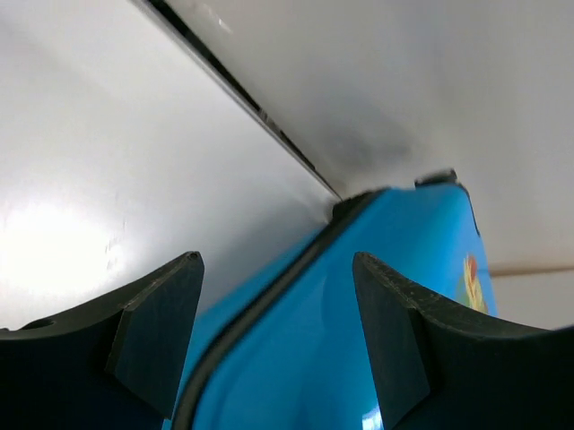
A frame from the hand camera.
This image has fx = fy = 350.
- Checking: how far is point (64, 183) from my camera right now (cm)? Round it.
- 26 centimetres.
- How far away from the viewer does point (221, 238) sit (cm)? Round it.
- 37 centimetres.
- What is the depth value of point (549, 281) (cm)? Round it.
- 77 centimetres.
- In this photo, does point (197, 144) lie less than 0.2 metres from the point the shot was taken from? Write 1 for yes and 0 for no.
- 0
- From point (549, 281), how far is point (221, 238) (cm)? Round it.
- 77 centimetres.
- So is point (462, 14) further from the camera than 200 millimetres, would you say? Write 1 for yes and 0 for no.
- 1
